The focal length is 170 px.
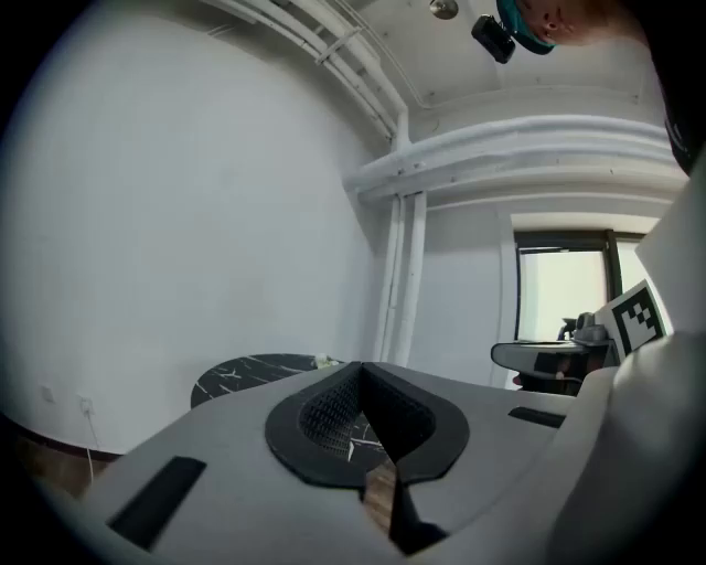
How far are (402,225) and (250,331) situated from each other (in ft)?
3.845

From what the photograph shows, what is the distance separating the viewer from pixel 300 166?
91.8 cm

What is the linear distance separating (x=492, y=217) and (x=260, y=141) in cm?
155.0

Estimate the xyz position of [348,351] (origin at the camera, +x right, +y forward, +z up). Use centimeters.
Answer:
(-6.2, 128.4, -56.7)

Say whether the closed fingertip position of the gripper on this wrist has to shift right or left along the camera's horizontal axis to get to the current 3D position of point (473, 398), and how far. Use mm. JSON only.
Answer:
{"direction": "right", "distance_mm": 41}

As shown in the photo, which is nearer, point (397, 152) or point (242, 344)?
point (242, 344)

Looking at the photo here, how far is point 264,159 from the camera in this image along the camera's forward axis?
2.437ft

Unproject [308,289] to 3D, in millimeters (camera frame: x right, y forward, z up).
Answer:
(-297, 1019, -53)

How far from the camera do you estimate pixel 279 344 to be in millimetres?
873

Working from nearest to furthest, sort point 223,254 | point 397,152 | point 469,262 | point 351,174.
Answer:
point 223,254
point 397,152
point 469,262
point 351,174

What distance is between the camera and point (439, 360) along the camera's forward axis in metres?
0.974

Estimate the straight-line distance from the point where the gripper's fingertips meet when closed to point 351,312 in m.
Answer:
1.212

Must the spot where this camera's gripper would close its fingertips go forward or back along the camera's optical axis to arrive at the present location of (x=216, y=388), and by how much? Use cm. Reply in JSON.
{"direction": "forward", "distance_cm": 27.9}

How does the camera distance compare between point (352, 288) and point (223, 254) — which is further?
point (352, 288)

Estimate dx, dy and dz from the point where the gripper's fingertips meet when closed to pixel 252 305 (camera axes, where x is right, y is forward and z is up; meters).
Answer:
(-0.535, 0.655, -0.068)

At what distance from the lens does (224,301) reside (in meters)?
0.658

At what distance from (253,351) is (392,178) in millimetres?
1447

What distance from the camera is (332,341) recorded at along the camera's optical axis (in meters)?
1.168

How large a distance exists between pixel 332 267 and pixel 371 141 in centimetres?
142.5

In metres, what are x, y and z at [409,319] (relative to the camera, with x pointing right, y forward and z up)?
(0.336, 0.997, -0.238)

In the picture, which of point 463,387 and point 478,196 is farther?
point 478,196

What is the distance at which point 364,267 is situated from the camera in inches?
55.89

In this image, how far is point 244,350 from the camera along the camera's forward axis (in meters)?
0.722

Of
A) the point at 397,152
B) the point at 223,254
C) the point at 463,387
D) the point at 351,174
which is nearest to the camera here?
the point at 463,387

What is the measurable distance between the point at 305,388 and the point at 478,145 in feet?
3.908

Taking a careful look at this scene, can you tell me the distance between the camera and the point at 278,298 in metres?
0.874

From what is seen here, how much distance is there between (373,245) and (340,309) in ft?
2.197
